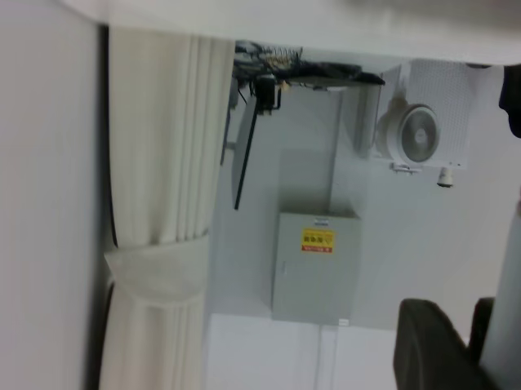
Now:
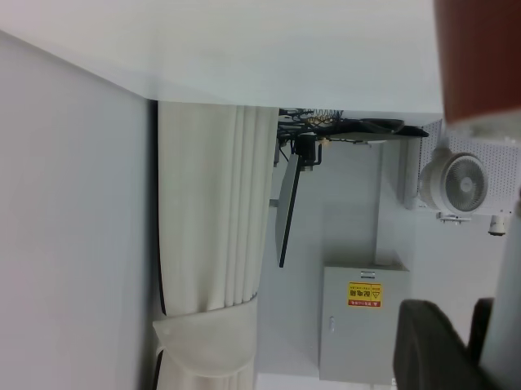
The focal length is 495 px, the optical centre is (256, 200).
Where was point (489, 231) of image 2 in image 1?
[438, 182]
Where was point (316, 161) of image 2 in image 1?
[275, 106]
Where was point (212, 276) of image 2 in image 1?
[164, 210]
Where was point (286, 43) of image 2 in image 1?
out of view
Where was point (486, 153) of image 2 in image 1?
[440, 106]
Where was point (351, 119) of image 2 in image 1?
[310, 62]
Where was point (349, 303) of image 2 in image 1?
[303, 248]
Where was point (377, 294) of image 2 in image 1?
[330, 241]
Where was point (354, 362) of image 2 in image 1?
[304, 303]
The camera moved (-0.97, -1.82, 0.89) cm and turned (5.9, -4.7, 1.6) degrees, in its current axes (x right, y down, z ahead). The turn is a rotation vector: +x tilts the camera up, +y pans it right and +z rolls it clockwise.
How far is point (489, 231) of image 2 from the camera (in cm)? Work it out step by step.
Match in image 1: (438, 182)
Lens distortion: small
Without the rotation = (438, 182) rotated by (-5.9, 4.7, -1.6) degrees = (486, 227)
Parallax in y = 227 - 231 = -4 px, too small to triangulate
Estimated depth ≈ 317.4 cm
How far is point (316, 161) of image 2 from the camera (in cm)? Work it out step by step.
Match in image 1: (275, 106)
Lens distortion: small
Without the rotation = (275, 106) rotated by (-5.9, 4.7, -1.6) degrees = (313, 157)
Parallax in y = 157 - 161 = -4 px, too small to triangulate
Estimated depth ≈ 230.1 cm
